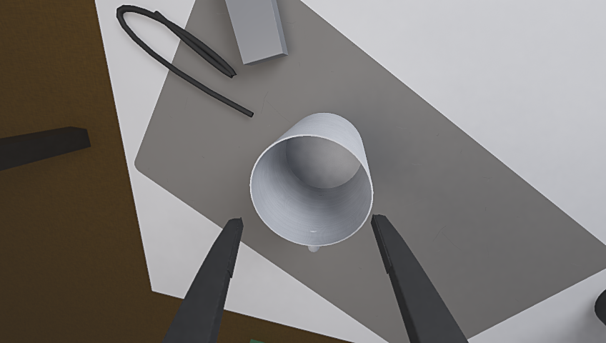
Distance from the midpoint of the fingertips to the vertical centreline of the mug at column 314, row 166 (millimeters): 7 millimetres
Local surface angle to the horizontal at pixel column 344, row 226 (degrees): 90°
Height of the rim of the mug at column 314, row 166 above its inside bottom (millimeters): 104 millimetres
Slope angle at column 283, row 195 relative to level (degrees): 90°
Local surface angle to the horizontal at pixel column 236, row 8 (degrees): 0°
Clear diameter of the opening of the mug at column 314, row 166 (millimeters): 88 millimetres
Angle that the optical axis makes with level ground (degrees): 66°
